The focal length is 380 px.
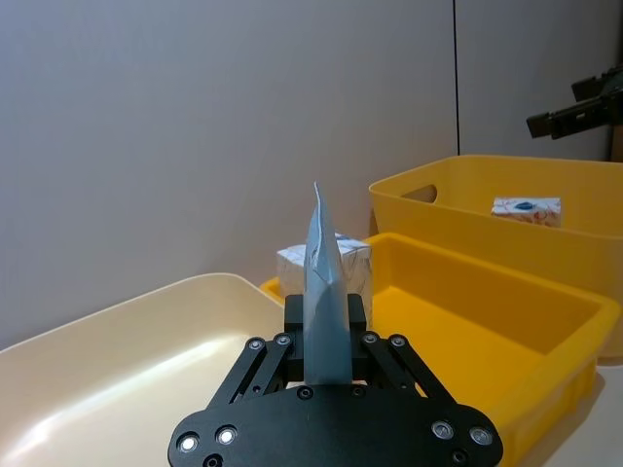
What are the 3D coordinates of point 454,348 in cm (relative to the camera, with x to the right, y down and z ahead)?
(13.3, 10.5, 35.3)

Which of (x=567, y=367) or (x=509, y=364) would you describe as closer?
(x=567, y=367)

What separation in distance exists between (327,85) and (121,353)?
1.163ft

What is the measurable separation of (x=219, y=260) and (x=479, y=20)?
0.48 m

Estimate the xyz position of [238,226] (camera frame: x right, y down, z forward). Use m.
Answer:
(-0.079, -0.010, 0.416)

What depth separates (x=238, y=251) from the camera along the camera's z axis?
423mm

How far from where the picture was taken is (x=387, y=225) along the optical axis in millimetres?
456

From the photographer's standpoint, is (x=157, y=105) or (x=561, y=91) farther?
(x=561, y=91)

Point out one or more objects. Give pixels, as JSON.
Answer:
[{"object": "tube", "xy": [323, 293]}]

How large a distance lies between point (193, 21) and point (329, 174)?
0.21 m

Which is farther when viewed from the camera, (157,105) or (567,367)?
(157,105)

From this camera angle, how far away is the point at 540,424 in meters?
0.24

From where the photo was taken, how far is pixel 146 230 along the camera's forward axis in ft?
1.21

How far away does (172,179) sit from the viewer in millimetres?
369

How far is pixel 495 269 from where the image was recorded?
33.8cm

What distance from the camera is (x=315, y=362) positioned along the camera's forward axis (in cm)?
14.5

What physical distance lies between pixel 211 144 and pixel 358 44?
0.21 m

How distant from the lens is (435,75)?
0.51 m
